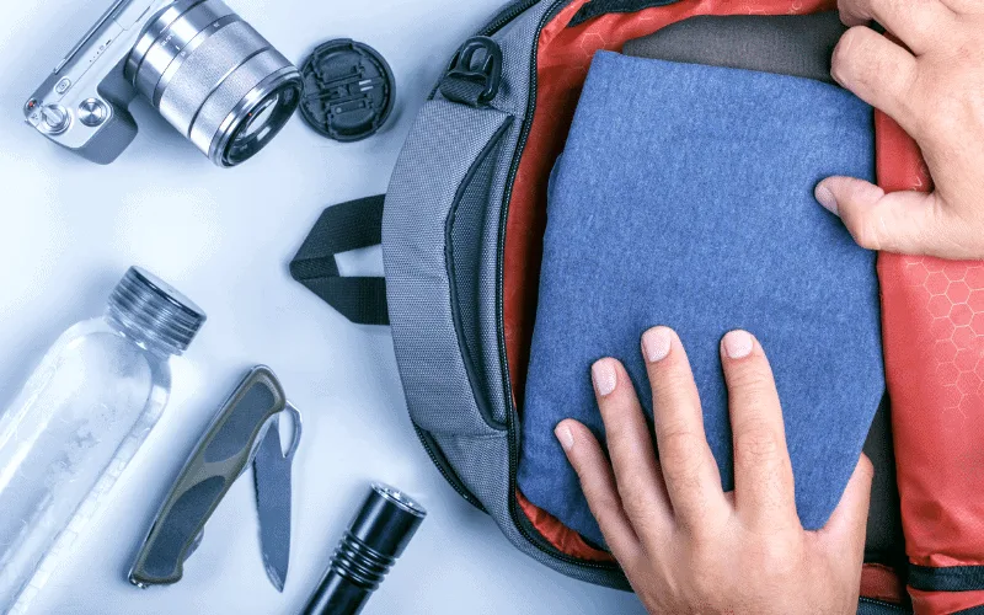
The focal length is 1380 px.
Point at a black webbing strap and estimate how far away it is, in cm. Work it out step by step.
Position in the image: (338, 241)
Edge pixels: (341, 203), (352, 321)
Size in the image = sqrt((352 - 341)^2 + (321 - 203)^2) = 119 px
True size ≈ 6.1 cm
Distance = focal length * true size / size in the image = 1380 * 6.1 / 119 = 70.7 cm
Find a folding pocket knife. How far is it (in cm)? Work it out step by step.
Position in the image: (215, 479)
Edge pixels: (164, 584), (282, 388)
Size in the image = sqrt((282 - 164)^2 + (584 - 388)^2) = 229 px
True size ≈ 11.5 cm
Distance = focal length * true size / size in the image = 1380 * 11.5 / 229 = 69.3 cm
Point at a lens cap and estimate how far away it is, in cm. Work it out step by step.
Position in the image: (347, 90)
Edge pixels: (341, 38), (352, 140)
Size in the image = sqrt((352 - 341)^2 + (140 - 38)^2) = 103 px
True size ≈ 5.3 cm
Distance = focal length * true size / size in the image = 1380 * 5.3 / 103 = 71.0 cm
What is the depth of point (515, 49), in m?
0.637
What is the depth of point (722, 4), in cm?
65.9
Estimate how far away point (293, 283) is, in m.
0.721
